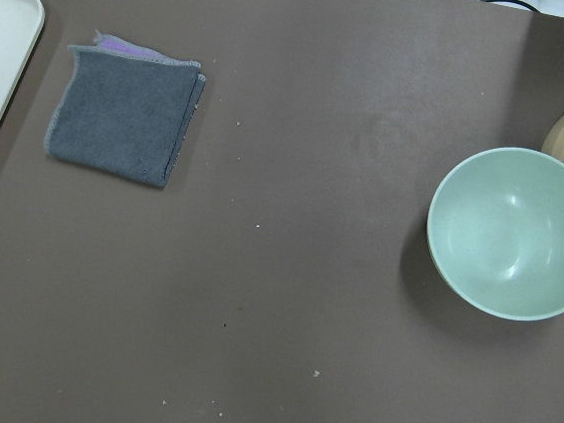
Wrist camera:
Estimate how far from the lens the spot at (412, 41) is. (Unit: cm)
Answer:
45.3 centimeters.
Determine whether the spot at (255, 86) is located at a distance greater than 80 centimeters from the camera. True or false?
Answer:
False.
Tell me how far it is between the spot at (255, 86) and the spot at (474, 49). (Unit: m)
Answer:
0.213 meters.
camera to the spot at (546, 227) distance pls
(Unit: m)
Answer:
0.387 meters.
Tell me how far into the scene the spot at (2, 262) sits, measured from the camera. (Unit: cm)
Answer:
43.4 centimeters.
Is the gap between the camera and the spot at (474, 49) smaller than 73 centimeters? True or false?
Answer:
True.
